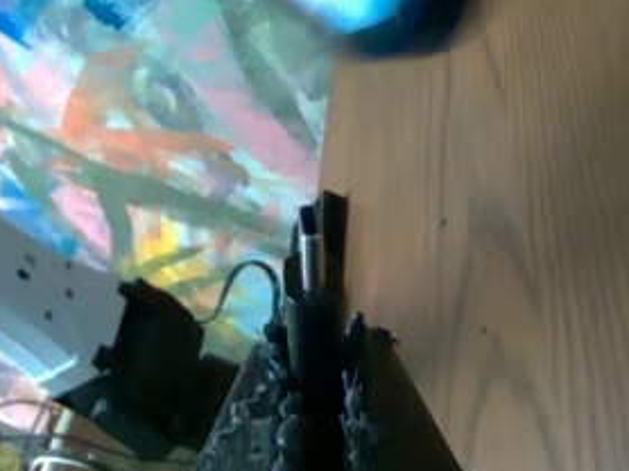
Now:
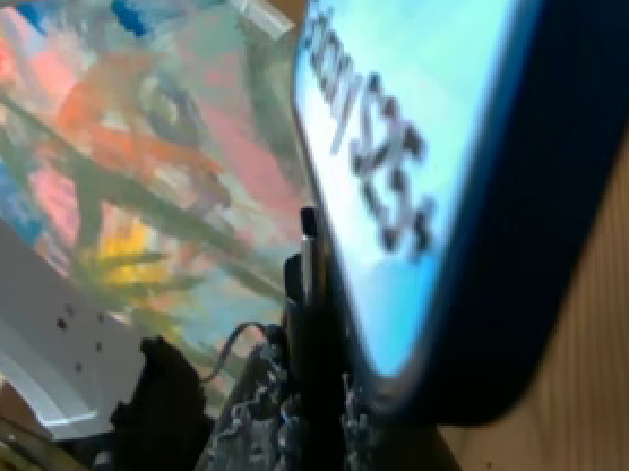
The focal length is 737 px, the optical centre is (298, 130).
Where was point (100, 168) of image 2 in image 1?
[116, 172]
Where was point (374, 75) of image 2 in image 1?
moved
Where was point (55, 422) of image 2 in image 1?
[42, 377]
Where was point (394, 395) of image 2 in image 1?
on the gripper
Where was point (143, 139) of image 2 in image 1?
[149, 132]
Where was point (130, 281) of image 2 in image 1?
[172, 282]
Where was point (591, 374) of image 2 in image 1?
[566, 210]
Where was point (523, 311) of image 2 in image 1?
on the gripper
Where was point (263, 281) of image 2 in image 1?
hidden
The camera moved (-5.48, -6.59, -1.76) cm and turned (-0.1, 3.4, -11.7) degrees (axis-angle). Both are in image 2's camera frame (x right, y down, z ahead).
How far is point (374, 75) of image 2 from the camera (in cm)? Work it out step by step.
Same point in image 1: it moved, so can't triangulate
Depth ≈ 6.2 cm
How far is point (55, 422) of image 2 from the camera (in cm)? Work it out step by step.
Same point in image 1: (42, 377)
Lens distortion: small
Corrected for the turn = (42, 377) rotated by (0.1, -3.4, 11.7) degrees = (-54, 319)
Disparity in x = -54 − 55 = -109 px
Pixels from centre = -54 − 298 = -352 px
Depth = (focal length × move right − pixels from centre × move ahead) / disparity = (737 × (-5.48) − (-352) × (-1.76)) / (-109) = (-4038.76 − 619.52) / (-109) = -4658.28 / (-109) = 42.7 cm
